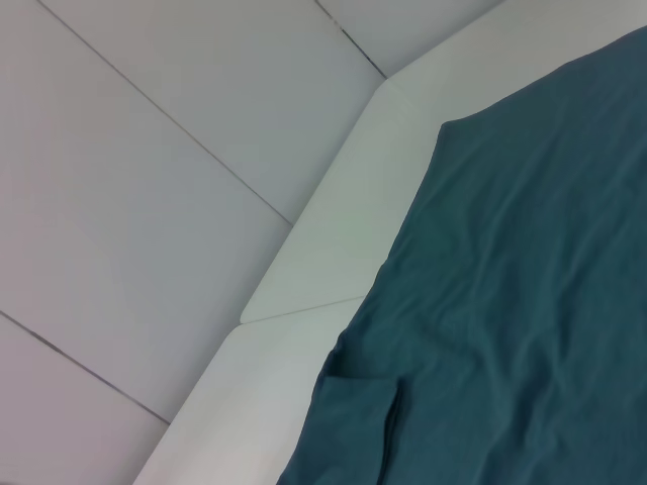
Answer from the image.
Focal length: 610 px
Input: Depth to the shirt seen at x=526, y=304, please. Report lengths in centimetres. Answer in a sentence.
Output: The camera depth at the shirt seen at x=526, y=304 is 47.0 centimeters.
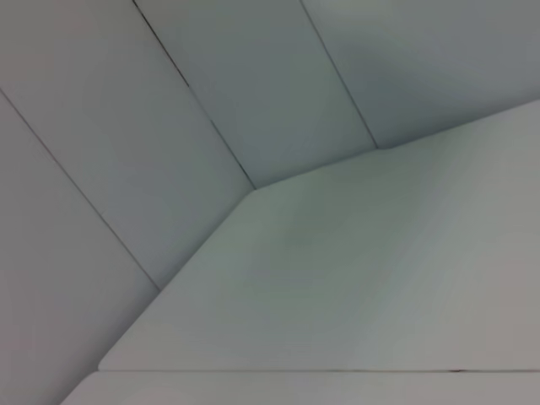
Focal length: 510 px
Input: Depth to the spot at x=399, y=224, please. Report lengths in centimetres. Answer in a sentence.
Output: The camera depth at the spot at x=399, y=224 is 75.8 centimeters.
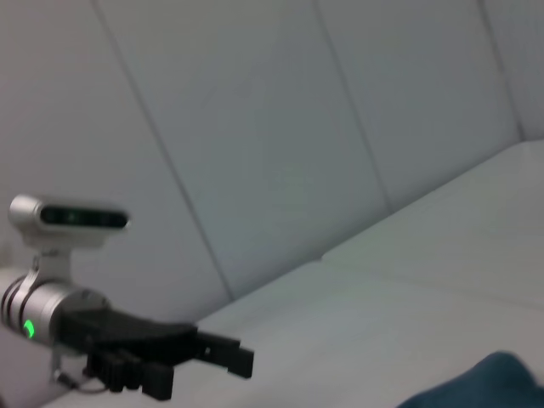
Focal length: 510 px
Input: Depth to the spot at x=223, y=370, please. Report lengths in centimetres. Answer in a sentence.
Output: The camera depth at the spot at x=223, y=370 is 67.7 centimeters.
